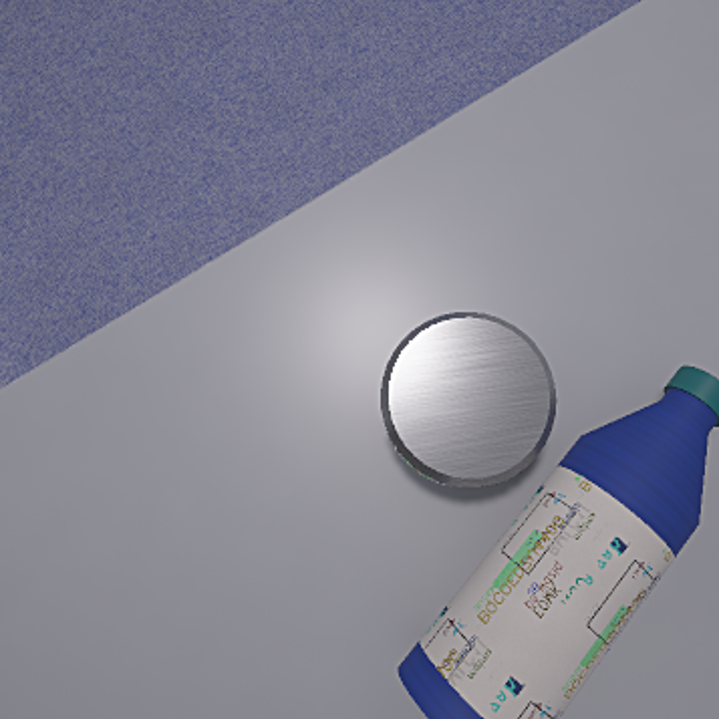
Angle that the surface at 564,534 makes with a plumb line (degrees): 58°
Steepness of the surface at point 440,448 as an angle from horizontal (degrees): 0°
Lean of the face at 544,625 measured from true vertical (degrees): 85°
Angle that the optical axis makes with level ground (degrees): 79°
